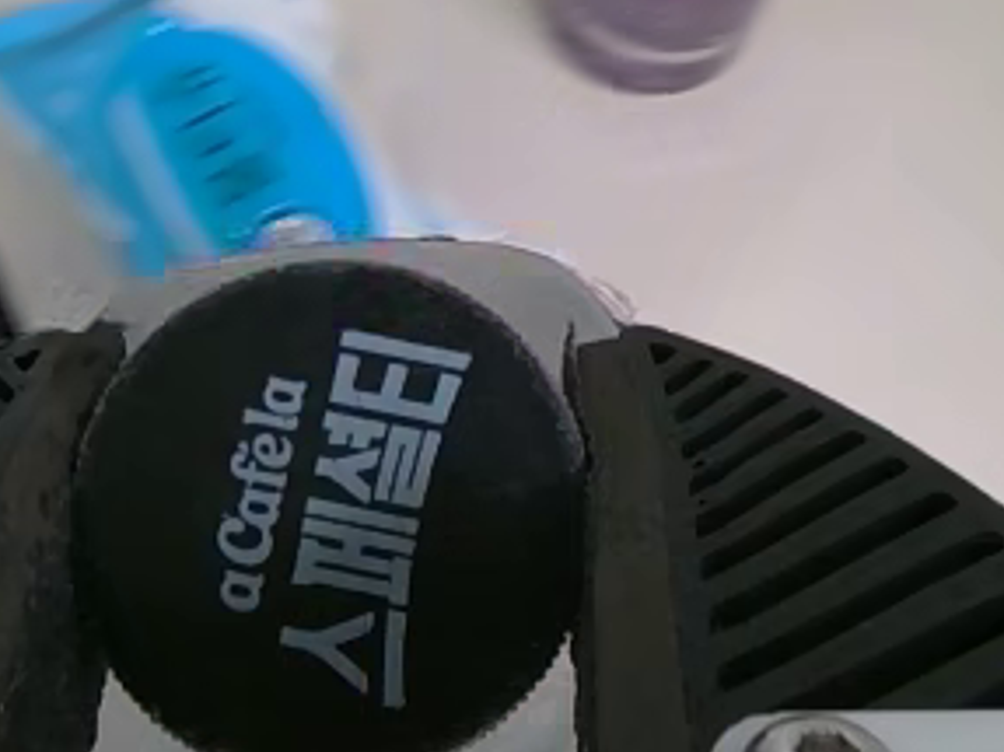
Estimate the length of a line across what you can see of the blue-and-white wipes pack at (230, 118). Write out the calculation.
True size: about 6.2 cm
Opposite edges: (79, 194), (330, 69)
Size in pixels = sqrt((330 - 79)^2 + (194 - 69)^2) = 280 px
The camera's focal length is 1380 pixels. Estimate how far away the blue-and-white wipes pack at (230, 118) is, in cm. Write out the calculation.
Distance = focal length * true size / size in pixels = 1380 * 6.2 / 280 = 30.6 cm
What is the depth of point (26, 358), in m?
0.114
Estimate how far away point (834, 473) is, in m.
0.094
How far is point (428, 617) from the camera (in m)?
0.095
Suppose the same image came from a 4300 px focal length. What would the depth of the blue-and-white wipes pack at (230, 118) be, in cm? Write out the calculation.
Distance = focal length * true size / size in pixels = 4300 * 6.2 / 280 = 95.2 cm
